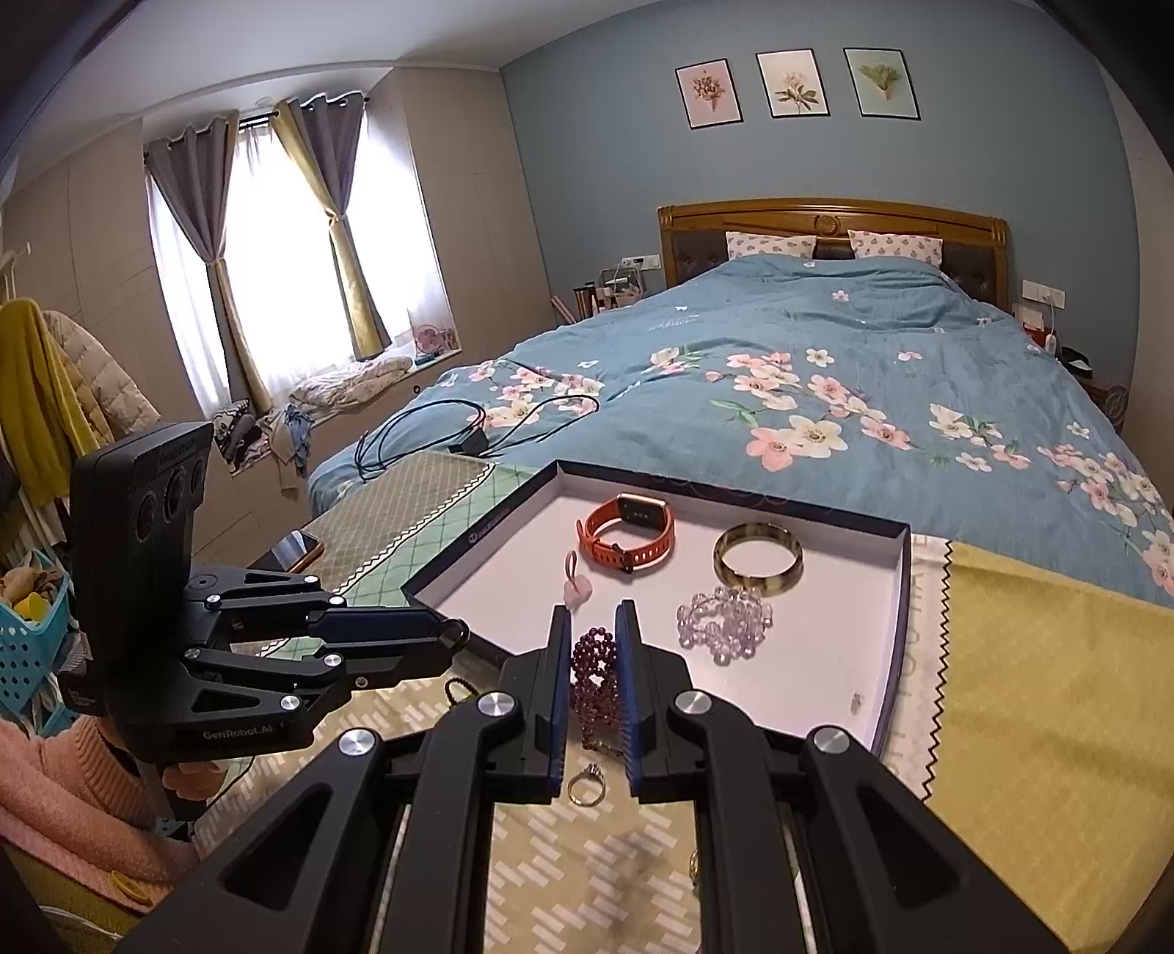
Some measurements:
[request] Working right-to-left across the frame, which of the phone and the orange watch gets handled last, the orange watch or the phone?
[reply] The phone
[request] Imagine showing someone this image flipped left-to-right; which object would they see farther left, the phone or the orange watch?
[reply] The orange watch
[request] Someone facing the camera is told to glance toward the tray at (x=825, y=664). With 12 o'clock straight ahead, should they glance nearer 3 o'clock or 9 o'clock?
[reply] 9 o'clock
